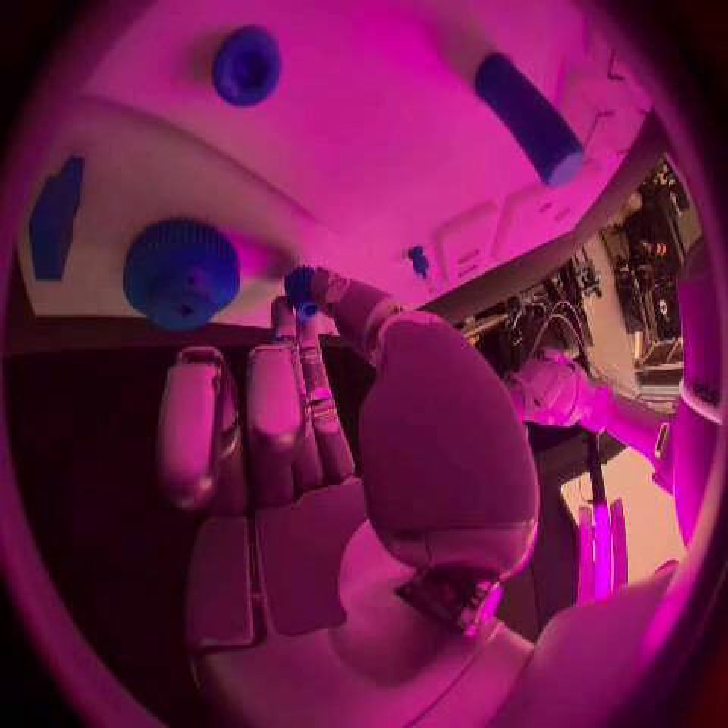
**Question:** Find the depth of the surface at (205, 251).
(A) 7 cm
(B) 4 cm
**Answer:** (A) 7 cm

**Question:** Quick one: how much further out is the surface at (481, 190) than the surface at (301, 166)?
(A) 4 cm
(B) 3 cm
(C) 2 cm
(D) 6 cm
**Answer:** (A) 4 cm

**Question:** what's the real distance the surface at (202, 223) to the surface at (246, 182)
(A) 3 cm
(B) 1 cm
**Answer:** (A) 3 cm

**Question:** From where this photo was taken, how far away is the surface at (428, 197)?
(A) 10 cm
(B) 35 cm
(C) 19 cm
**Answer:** (A) 10 cm

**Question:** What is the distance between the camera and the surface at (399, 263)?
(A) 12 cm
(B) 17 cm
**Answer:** (B) 17 cm

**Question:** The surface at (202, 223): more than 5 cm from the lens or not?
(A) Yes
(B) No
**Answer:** (A) Yes

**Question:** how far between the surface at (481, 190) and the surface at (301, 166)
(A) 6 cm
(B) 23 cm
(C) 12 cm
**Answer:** (C) 12 cm

